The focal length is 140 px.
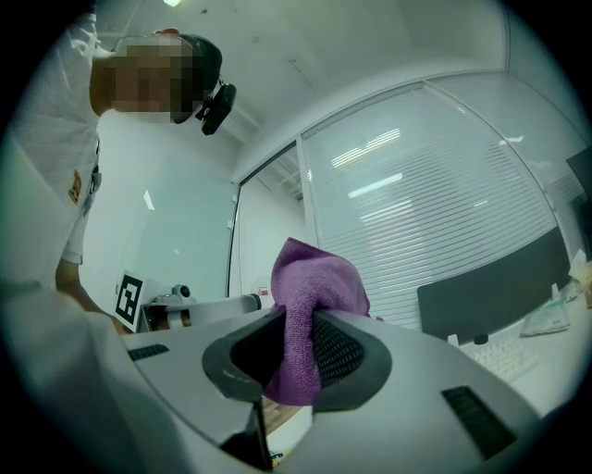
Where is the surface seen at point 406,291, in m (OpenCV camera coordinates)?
(0.422, 0.213, 0.449)

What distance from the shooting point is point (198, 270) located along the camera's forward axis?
0.989 m

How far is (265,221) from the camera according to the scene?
2.217 metres

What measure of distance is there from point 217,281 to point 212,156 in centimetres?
169.2

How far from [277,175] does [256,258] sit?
1.801 m

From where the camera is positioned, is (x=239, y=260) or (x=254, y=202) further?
(x=254, y=202)

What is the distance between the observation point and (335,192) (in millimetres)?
785

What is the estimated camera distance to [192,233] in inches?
40.66

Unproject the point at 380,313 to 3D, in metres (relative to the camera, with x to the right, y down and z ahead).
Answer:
(0.330, 0.310, 0.477)

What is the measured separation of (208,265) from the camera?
107.0 cm

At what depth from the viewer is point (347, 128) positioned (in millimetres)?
898

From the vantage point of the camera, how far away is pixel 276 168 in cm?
258.0

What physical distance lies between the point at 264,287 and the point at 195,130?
2440 millimetres

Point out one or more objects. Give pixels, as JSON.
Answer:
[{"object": "cloth", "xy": [314, 277]}]

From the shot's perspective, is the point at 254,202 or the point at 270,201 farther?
the point at 270,201

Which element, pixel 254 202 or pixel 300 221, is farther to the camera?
pixel 300 221

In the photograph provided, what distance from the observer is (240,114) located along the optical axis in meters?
1.719

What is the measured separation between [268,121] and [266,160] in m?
1.029
